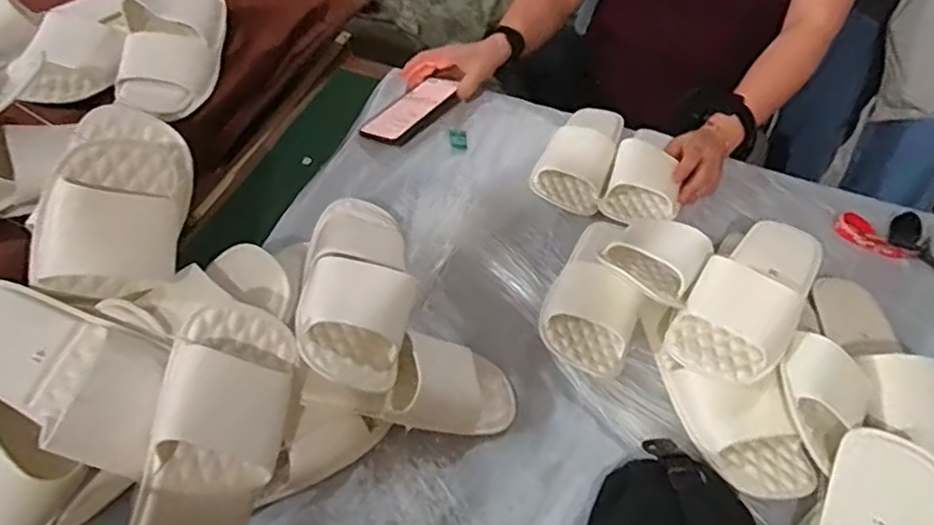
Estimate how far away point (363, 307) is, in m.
0.588
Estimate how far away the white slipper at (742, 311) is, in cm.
65.7
